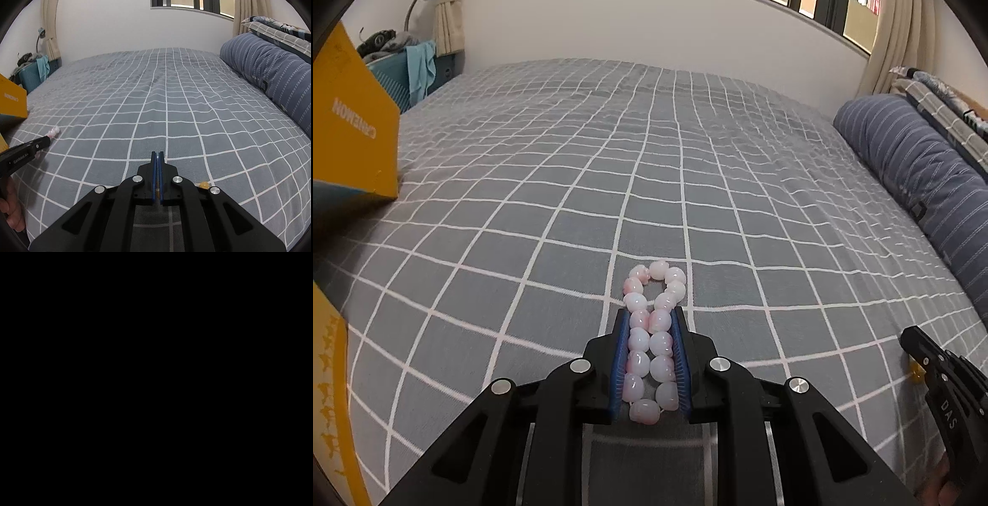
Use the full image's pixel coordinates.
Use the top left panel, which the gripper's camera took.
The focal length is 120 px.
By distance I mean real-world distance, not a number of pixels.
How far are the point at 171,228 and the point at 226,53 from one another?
85.3cm

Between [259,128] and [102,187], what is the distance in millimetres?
267

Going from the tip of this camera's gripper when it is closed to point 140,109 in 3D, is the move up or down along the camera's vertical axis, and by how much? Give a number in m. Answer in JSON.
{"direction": "up", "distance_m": 0.070}

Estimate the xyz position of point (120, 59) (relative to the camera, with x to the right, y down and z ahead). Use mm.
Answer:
(-261, -448, 680)

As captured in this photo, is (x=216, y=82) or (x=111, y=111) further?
(x=216, y=82)

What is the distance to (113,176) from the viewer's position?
117mm

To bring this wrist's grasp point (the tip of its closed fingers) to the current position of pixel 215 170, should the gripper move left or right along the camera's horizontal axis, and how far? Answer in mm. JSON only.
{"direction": "right", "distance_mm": 64}

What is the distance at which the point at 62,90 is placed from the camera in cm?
39.9

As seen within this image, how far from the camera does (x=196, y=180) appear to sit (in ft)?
0.37

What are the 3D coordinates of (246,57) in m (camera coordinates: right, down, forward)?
(0.436, -0.341, 0.403)

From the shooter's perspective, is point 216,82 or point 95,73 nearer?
point 216,82

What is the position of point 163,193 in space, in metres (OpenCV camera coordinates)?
(0.003, 0.044, 0.071)

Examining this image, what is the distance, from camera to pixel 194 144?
156mm

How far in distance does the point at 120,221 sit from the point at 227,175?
122 millimetres

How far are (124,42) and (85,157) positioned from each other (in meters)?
0.98

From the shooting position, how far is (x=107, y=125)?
192 mm

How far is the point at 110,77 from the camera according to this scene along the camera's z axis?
1.498 ft

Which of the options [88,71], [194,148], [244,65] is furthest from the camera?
[88,71]

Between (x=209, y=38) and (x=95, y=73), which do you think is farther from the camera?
(x=209, y=38)

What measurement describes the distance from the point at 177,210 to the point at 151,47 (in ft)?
3.33

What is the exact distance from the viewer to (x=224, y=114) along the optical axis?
219 millimetres

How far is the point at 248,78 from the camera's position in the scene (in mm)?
453

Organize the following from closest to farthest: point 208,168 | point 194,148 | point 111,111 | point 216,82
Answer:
1. point 208,168
2. point 194,148
3. point 111,111
4. point 216,82

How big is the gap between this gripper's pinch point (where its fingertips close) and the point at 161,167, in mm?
31

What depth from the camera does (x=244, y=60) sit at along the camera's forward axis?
0.42 metres

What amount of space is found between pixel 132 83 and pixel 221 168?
35.6 cm

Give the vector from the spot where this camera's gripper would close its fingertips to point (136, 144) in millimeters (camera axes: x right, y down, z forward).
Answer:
(-31, -11, 28)
